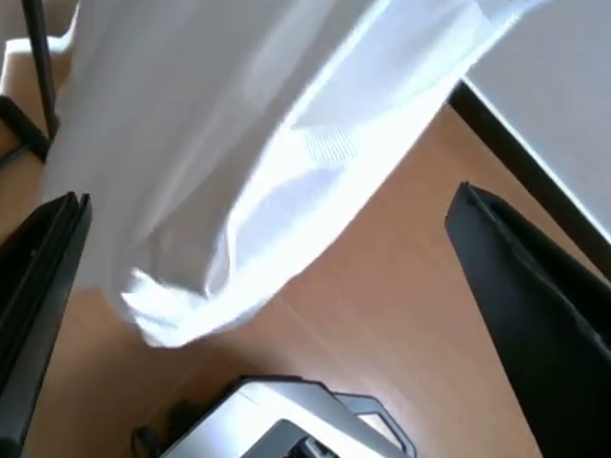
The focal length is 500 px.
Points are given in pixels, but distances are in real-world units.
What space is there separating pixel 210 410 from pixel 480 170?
1.120 m

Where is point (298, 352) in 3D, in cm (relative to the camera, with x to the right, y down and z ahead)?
(-2.0, 29.9, 120.0)

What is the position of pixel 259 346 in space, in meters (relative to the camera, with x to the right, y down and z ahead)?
(-0.112, 0.279, 1.165)

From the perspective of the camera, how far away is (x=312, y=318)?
1.238 metres

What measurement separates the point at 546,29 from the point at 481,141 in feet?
1.327

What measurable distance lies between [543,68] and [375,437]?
1.007 meters

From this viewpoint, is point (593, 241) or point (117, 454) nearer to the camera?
point (117, 454)

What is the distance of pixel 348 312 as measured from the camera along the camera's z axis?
1281mm

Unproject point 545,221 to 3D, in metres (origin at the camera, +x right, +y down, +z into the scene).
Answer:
(0.720, -0.023, 1.619)

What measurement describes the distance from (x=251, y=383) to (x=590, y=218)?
1196mm

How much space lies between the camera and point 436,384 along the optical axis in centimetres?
132.1

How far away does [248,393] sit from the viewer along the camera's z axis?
0.863 meters

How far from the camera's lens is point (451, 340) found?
4.503 ft

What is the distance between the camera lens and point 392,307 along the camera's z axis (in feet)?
4.373

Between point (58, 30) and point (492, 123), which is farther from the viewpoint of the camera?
point (492, 123)

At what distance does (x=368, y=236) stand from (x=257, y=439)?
0.655 metres

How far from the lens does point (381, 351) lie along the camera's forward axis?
1.285 meters

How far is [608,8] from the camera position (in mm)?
1155

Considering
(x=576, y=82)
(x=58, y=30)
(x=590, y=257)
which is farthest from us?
(x=590, y=257)

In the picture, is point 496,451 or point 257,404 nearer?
point 257,404

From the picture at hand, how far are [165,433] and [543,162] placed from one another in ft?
4.181

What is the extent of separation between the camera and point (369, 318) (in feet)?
4.263

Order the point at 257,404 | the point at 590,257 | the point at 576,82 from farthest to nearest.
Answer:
1. the point at 590,257
2. the point at 576,82
3. the point at 257,404
